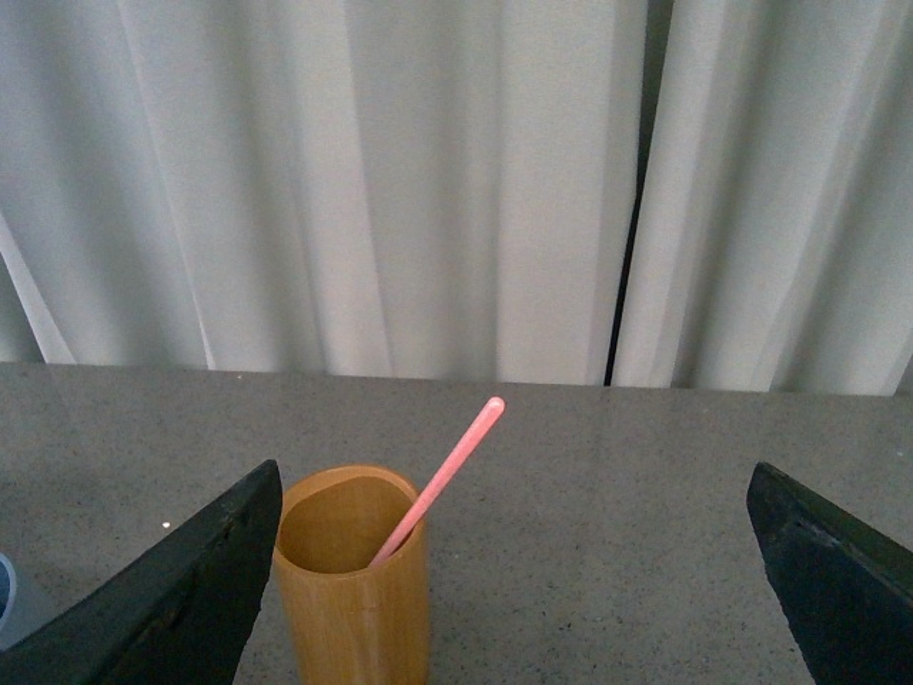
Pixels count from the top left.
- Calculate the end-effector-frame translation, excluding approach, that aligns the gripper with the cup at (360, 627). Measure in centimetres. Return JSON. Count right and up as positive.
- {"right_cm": -5.6, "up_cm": -18.5}
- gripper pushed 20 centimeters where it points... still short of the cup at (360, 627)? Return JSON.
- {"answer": false}
